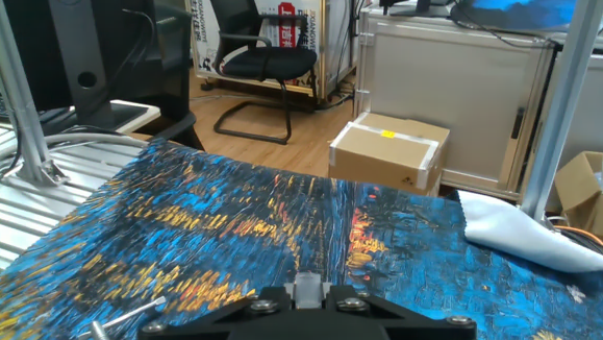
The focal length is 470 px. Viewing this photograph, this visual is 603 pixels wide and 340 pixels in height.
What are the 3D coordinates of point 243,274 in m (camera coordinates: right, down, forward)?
(-0.077, 0.138, 0.628)

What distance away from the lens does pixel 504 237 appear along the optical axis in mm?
656

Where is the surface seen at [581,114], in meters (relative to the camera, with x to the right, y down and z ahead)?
(1.029, -0.205, 1.703)

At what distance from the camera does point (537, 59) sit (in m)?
1.743

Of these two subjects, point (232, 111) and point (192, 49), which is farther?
point (192, 49)

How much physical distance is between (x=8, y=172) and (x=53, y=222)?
0.204 metres

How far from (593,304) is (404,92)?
1.564m

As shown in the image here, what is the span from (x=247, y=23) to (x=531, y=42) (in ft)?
5.354

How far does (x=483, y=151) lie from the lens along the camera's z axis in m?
2.007

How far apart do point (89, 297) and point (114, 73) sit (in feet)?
2.314

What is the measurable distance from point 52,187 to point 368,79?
1540 mm

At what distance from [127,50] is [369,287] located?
2.860 feet

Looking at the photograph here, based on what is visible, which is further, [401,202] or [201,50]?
[201,50]

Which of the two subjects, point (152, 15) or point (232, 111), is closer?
point (152, 15)

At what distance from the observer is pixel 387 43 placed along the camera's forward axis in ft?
6.506

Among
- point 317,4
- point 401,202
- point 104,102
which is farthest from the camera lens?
point 317,4

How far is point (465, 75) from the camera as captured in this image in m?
1.895

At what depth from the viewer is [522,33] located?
5.731 ft

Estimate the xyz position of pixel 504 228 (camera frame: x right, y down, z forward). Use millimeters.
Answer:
(288, 83, 662)

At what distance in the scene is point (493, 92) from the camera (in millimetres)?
1874

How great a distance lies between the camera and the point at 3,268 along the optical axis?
64.7 cm

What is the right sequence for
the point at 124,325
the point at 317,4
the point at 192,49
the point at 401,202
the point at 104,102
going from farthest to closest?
the point at 192,49
the point at 317,4
the point at 104,102
the point at 401,202
the point at 124,325

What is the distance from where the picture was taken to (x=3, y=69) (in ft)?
2.394
